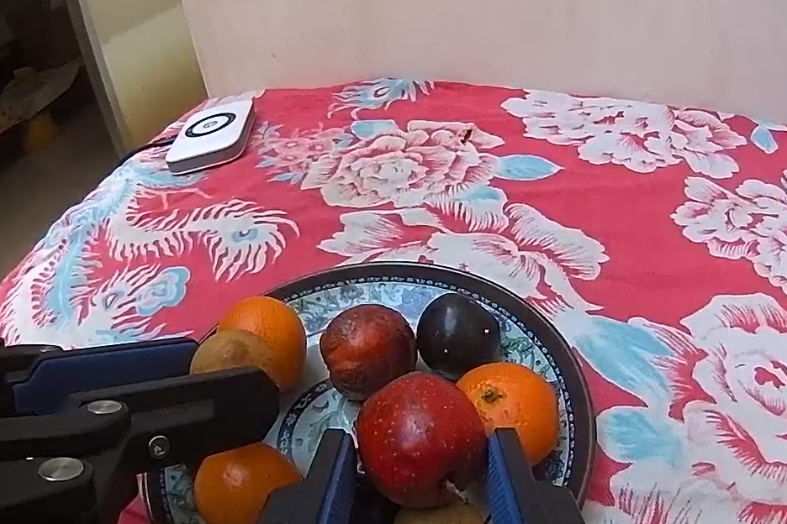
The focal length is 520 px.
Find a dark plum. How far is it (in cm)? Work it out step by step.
Pixel: (458, 337)
Edges: (419, 352), (492, 315)
Size in pixels = √((492 - 419)² + (352 - 315)²) = 82 px
Physical size ≈ 2.7 cm
Distance from the camera = focal length · physical size / size in pixels = 520 · 2.7 / 82 = 17.1 cm
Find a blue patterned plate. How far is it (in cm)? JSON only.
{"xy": [557, 352], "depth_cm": 17.1}
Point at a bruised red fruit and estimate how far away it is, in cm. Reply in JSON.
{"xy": [366, 349], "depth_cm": 16.1}
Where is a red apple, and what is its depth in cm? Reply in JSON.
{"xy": [420, 437], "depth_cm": 11.2}
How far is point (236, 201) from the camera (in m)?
0.292
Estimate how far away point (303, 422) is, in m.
0.174
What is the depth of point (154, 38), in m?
1.284
